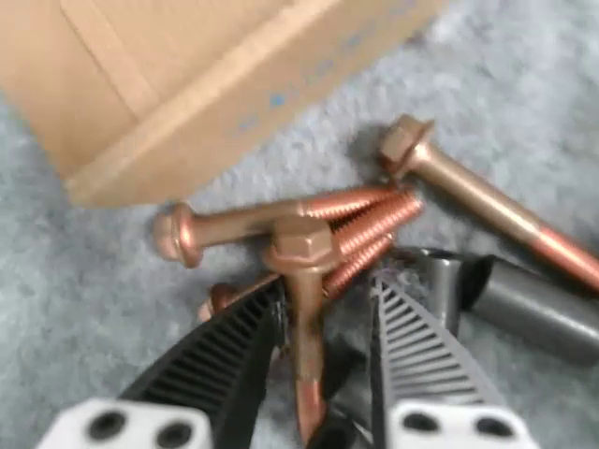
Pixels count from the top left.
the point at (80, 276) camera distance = 15.0 cm.
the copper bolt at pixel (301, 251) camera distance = 10.4 cm.
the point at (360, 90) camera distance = 12.6 cm.
